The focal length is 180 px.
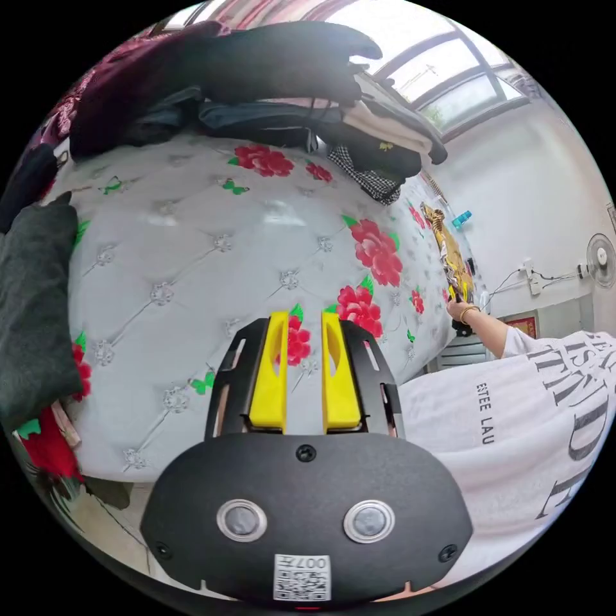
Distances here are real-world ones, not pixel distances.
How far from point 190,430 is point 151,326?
125mm

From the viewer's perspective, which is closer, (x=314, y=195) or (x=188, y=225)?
(x=188, y=225)

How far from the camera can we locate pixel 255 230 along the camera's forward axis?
245mm

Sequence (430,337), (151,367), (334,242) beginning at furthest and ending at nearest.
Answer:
(430,337) > (334,242) > (151,367)

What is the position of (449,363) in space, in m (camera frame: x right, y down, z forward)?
(1.376, 0.500, 1.413)

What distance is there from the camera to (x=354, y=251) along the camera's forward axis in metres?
0.34

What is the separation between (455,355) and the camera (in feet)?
4.43

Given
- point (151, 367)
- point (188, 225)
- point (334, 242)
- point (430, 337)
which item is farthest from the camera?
point (430, 337)

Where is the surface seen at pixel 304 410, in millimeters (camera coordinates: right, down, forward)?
(-6, 133, 225)

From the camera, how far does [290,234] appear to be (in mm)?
275

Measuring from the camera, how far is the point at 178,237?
18.7cm

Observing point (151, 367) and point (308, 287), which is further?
point (308, 287)

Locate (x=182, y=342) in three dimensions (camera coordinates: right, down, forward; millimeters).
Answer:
(-142, 34, 172)

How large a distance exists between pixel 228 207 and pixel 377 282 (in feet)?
1.01

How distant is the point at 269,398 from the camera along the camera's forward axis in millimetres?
68

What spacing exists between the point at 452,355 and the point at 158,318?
2015mm

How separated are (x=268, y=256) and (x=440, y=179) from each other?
194.6cm

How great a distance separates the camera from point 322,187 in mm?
348

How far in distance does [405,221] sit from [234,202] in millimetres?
554

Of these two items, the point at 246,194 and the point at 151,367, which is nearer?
the point at 151,367

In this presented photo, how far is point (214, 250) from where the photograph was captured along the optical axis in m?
0.21

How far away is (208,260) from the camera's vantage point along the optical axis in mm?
204

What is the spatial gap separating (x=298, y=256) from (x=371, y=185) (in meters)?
0.38
